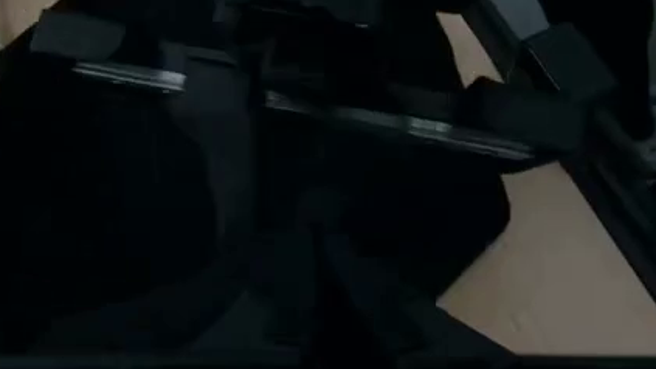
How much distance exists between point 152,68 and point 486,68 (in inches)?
8.72

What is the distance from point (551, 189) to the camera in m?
0.302

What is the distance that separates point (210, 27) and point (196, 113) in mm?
231

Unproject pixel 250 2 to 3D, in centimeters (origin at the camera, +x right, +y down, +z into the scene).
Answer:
(-2.0, -4.7, 12.5)

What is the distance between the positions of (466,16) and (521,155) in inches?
7.49

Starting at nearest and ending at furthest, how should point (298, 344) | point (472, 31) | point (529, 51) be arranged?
1. point (298, 344)
2. point (529, 51)
3. point (472, 31)

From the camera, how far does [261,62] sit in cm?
16.8

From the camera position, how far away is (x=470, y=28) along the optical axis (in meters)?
0.336

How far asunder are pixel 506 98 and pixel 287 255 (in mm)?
109

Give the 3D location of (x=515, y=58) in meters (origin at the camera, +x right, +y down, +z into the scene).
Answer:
(0.102, -0.070, 0.285)

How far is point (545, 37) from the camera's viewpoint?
27.1 cm

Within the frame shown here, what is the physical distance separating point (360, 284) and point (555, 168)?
25.9 cm

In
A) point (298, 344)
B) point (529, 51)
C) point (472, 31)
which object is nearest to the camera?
point (298, 344)

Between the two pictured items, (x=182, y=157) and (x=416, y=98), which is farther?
(x=182, y=157)

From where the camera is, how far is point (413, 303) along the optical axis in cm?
7.4

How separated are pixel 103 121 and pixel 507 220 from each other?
0.288 m

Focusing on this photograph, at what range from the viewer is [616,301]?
281 millimetres

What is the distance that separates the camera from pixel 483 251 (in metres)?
0.297

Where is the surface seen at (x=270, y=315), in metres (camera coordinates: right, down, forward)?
(-0.008, 0.018, 0.067)

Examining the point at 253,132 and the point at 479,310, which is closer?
the point at 253,132

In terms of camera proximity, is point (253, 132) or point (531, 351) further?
point (531, 351)

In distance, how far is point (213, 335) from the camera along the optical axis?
0.062m

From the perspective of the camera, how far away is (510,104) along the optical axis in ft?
0.549
